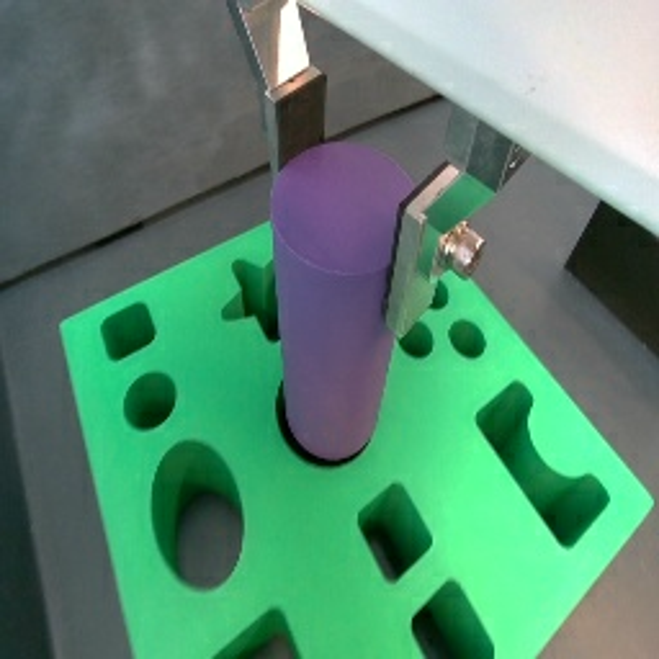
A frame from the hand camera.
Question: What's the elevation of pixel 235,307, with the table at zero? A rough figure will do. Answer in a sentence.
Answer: It's 4 cm up.

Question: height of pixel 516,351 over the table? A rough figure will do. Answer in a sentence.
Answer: Its height is 5 cm.

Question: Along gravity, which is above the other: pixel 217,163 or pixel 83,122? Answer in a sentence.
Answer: Pixel 83,122 is higher.

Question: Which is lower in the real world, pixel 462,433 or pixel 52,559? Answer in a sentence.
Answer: Pixel 52,559 is lower.

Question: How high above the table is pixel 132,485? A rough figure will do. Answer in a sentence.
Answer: It's 5 cm up.

